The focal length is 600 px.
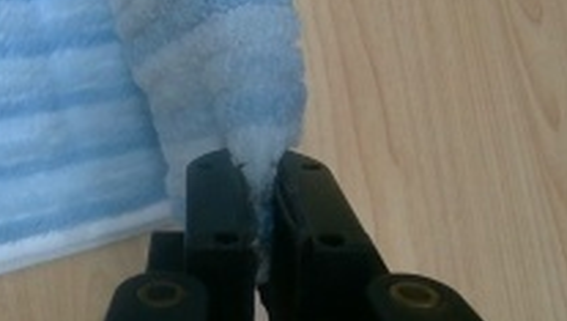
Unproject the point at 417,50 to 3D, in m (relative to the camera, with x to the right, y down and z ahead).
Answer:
(0.055, -0.046, 0.265)

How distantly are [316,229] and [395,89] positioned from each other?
185 millimetres

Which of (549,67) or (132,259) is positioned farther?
(549,67)

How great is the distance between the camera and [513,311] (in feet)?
0.943

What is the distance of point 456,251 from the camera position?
272mm

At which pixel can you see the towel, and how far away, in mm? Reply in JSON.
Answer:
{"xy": [26, 64], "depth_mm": 186}

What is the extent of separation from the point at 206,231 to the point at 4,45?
13.7 cm

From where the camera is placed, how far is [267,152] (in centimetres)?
10.8

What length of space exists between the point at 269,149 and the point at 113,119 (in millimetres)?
107

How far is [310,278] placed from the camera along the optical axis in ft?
0.257

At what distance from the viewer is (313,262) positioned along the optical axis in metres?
0.078

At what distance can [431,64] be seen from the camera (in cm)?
26.8

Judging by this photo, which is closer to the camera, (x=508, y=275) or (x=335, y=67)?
(x=335, y=67)

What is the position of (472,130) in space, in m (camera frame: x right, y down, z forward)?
(0.082, -0.013, 0.278)

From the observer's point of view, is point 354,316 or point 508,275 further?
point 508,275

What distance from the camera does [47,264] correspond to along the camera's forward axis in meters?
0.187

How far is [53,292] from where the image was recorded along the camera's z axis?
0.187 metres

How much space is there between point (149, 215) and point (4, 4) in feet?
0.278
